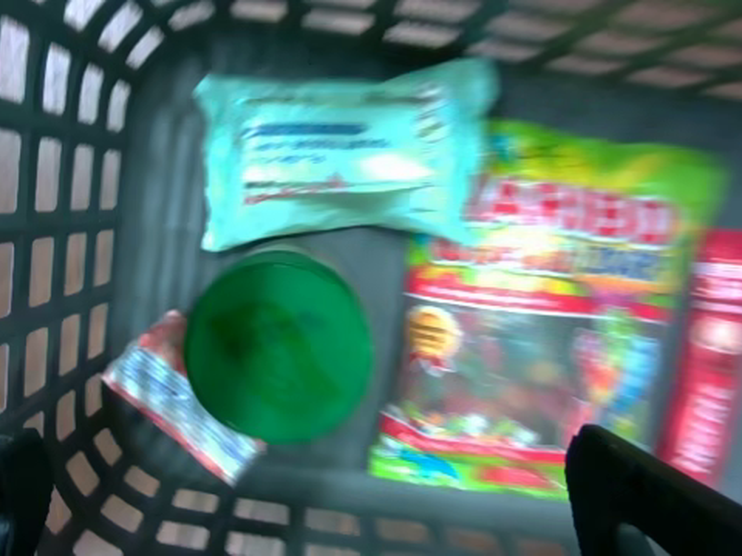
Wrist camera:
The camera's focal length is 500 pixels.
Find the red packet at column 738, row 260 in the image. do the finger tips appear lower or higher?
lower
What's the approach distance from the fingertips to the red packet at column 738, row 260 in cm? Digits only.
15.5
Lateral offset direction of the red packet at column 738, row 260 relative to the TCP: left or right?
right
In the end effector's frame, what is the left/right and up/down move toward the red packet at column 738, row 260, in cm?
21.2 right, then 2.8 down
